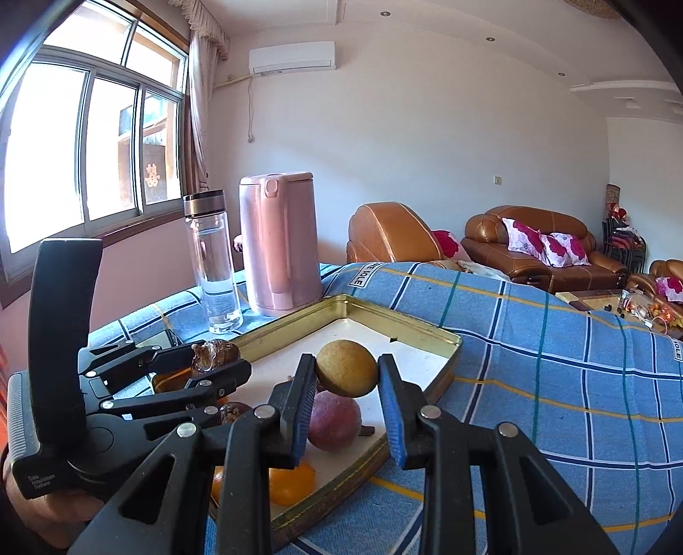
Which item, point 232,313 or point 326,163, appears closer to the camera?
point 232,313

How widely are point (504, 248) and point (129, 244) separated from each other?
2.788 m

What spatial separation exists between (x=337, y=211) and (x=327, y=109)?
1020mm

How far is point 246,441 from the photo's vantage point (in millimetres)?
62

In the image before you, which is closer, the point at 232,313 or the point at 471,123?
the point at 232,313

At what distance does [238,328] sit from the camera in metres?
0.395

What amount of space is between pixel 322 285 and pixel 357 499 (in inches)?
16.06

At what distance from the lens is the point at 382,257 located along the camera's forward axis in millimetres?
1320

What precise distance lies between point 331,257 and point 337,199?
0.579m

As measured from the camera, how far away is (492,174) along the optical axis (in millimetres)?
2267

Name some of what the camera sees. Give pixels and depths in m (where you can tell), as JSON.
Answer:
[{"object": "glass bottle", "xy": [213, 265]}, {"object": "round yellow-brown fruit", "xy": [346, 372], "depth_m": 0.106}, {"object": "pink kettle", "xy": [279, 243], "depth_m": 0.325}, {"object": "purple fruit", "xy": [335, 421], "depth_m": 0.178}, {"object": "gold-rimmed tray", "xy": [444, 342], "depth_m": 0.287}]

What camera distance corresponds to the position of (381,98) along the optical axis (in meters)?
1.951

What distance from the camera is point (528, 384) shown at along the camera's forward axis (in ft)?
0.804

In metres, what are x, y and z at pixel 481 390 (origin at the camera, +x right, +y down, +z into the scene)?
(0.153, 0.108, 0.251)

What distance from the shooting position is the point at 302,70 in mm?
1762

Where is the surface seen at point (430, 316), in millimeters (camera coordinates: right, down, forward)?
(128, 33, 373)

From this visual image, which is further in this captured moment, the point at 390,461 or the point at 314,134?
the point at 314,134

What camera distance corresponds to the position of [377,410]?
0.775ft
